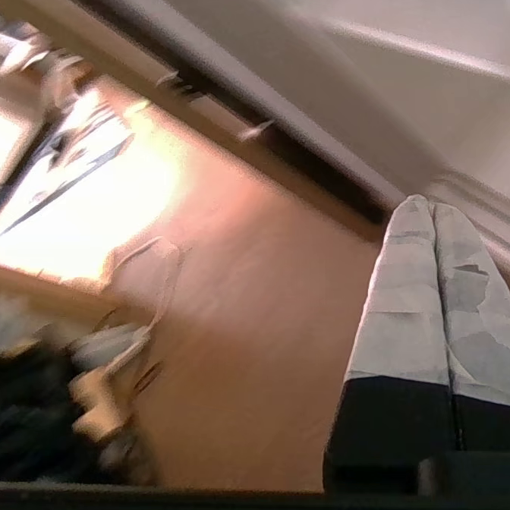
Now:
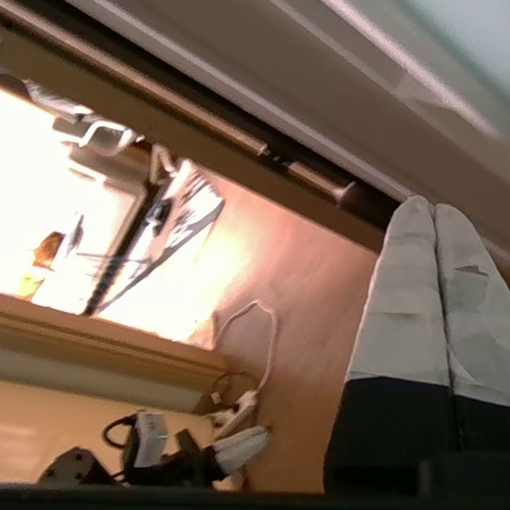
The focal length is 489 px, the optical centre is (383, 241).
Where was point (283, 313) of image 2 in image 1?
[185, 250]
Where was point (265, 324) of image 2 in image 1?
[165, 261]
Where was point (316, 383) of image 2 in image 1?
[211, 320]
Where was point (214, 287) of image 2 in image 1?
[114, 223]
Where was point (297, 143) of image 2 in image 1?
[199, 57]
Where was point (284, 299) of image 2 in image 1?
[188, 236]
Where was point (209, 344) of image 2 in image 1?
[104, 280]
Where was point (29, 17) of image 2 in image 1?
out of view
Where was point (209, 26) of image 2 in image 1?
out of view
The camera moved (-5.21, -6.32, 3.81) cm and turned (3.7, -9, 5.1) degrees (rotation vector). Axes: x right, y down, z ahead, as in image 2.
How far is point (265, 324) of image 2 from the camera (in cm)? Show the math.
In image 1: (165, 261)
Lens distortion: small
Corrected for the turn = (165, 261) rotated by (-3.7, 9, -5.1) degrees = (255, 306)
Parallax in y = 306 - 324 = -18 px
Pixels from centre = 306 - 241 = 65 px
Depth = (focal length * move down - pixels from centre * move ahead) / parallax = (489 * (-6.32) - 65 * 3.81) / (-18) = (-3090.48 - 247.65) / (-18) = -3338.13 / (-18) = 185.5 cm
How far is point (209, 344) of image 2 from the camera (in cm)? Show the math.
In image 1: (104, 280)
Lens distortion: small
Corrected for the turn = (104, 280) rotated by (-3.7, 9, -5.1) degrees = (202, 328)
Parallax in y = 328 - 344 = -16 px
Pixels from centre = 328 - 241 = 87 px
Depth = (focal length * move down - pixels from centre * move ahead) / parallax = (489 * (-6.32) - 87 * 3.81) / (-16) = (-3090.48 - 331.47) / (-16) = -3421.95 / (-16) = 213.9 cm
